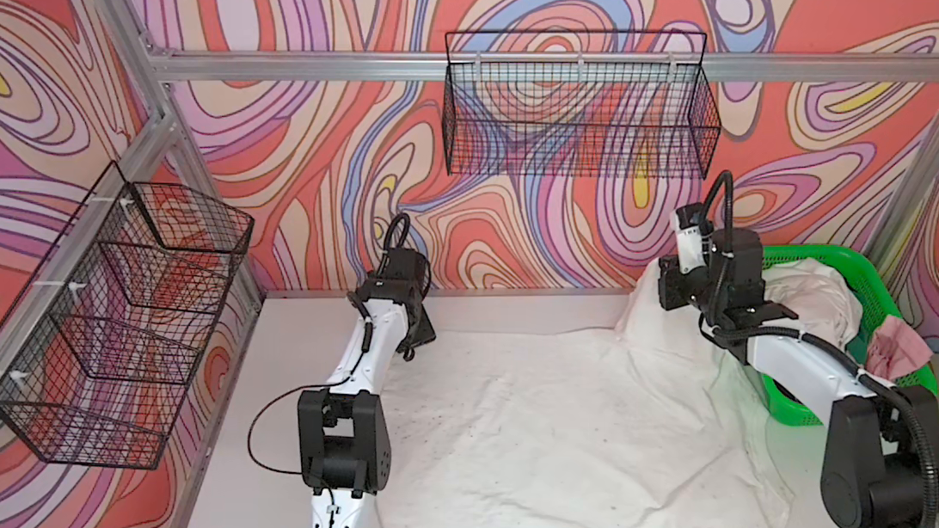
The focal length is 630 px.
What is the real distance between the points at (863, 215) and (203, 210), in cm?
110.5
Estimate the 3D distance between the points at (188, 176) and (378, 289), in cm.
43.8
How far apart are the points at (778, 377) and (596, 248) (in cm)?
58.1
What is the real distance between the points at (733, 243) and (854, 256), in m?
0.562
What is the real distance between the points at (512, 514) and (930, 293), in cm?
79.0
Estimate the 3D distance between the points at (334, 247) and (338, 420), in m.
0.539
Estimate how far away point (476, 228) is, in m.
1.170
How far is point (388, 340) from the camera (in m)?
0.830
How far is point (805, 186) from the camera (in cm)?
111.8
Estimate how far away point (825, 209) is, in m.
1.158
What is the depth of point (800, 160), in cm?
107.6
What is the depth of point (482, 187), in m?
1.111
